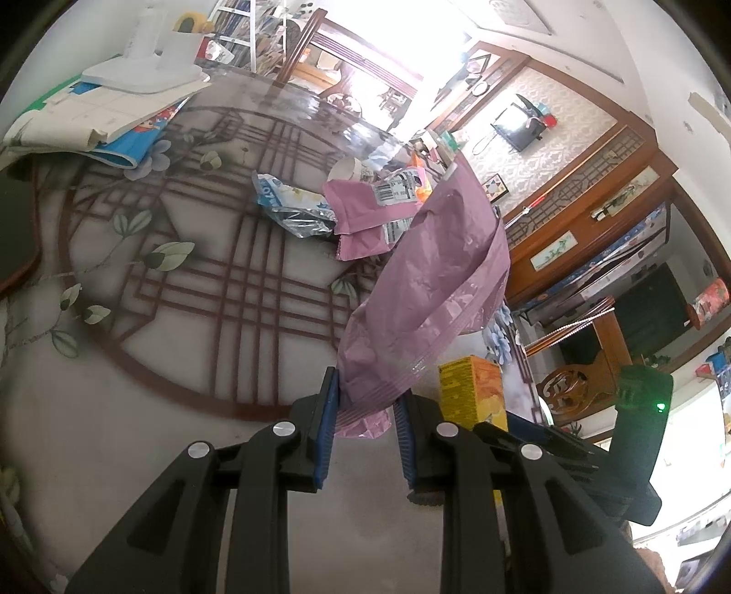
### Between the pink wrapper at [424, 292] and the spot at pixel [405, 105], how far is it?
Somewhere around 0.731 m.

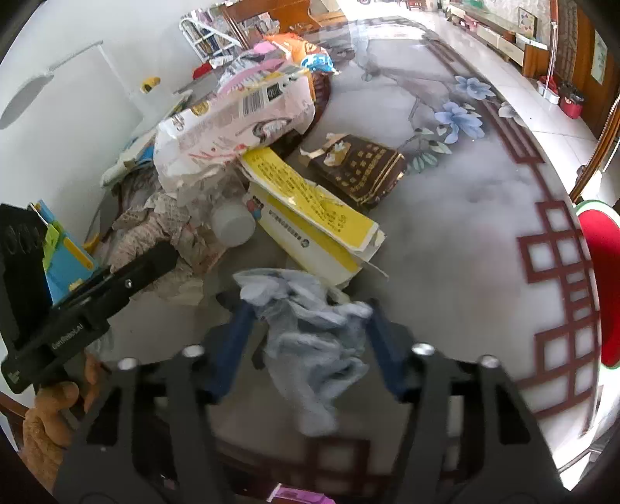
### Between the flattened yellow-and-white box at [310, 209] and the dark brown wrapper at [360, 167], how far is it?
Somewhere around 0.055 m.

